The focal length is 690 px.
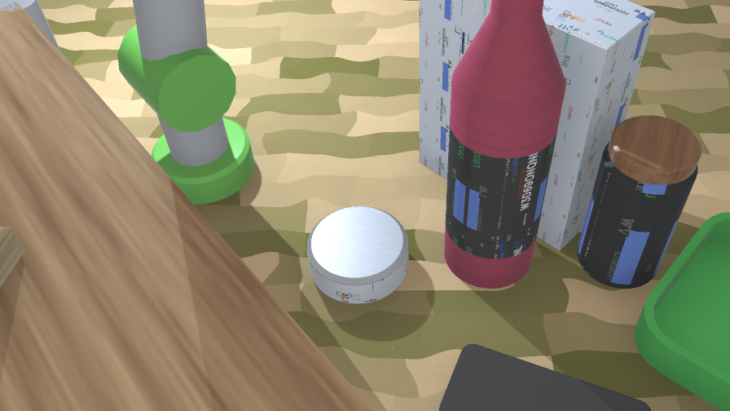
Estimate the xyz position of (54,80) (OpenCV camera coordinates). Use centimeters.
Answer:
(-15.5, -6.2, 34.5)

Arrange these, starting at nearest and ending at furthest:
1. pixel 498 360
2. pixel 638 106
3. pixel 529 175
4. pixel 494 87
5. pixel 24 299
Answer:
pixel 24 299 → pixel 494 87 → pixel 529 175 → pixel 498 360 → pixel 638 106

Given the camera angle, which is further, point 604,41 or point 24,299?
point 604,41

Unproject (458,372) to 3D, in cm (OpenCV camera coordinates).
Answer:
(7.0, 12.5, 52.0)

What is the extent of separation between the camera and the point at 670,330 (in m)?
0.54

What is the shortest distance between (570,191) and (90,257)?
0.39 meters

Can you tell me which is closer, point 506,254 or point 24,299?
point 24,299

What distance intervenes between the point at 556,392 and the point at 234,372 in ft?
1.12

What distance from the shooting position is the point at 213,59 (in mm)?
574

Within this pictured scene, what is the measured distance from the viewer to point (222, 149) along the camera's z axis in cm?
65.6

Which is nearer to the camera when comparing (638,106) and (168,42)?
(168,42)

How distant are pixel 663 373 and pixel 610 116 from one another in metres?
0.20

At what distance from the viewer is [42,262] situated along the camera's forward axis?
26.5cm

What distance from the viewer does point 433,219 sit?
2.082 ft

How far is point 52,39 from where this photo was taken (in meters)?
0.42

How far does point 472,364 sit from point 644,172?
0.19 metres

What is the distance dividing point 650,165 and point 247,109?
0.44m

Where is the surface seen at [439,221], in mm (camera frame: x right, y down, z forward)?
(68, 15, 633)

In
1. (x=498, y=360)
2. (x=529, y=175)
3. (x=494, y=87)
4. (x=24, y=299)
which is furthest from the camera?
(x=498, y=360)

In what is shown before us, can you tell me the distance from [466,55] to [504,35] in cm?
3.8

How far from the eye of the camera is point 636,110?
72.0cm

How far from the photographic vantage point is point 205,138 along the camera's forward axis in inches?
24.87

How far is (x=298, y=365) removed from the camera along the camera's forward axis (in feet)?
0.75
